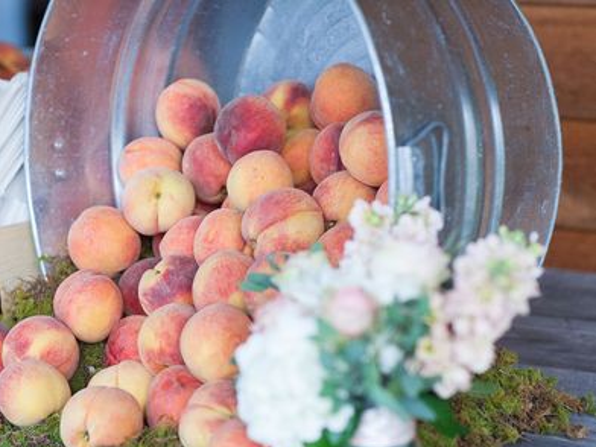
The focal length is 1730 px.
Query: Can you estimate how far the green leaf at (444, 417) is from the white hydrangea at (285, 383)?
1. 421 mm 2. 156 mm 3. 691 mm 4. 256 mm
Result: 2.
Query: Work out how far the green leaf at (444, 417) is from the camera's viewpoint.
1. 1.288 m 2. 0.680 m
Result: 1.
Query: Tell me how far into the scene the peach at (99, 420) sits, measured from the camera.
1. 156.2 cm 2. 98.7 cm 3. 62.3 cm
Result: 1.
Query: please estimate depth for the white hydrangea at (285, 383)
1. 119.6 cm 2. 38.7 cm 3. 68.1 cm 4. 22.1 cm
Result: 1.
